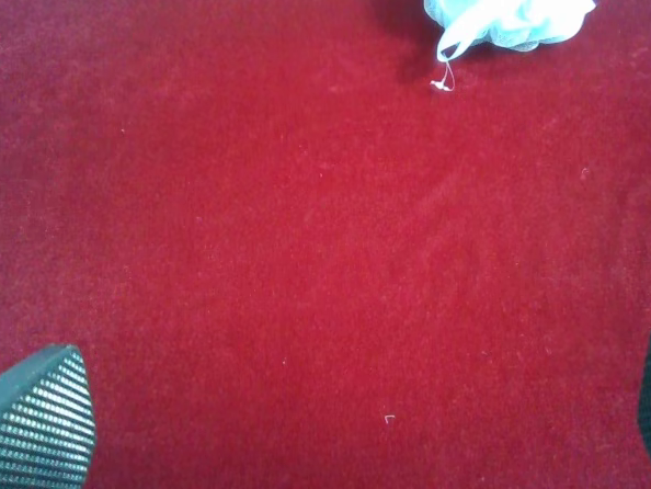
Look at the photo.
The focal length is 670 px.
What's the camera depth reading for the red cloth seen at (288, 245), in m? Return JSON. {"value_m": 0.416}
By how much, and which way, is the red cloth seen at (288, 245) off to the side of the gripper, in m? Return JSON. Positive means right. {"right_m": -0.036}
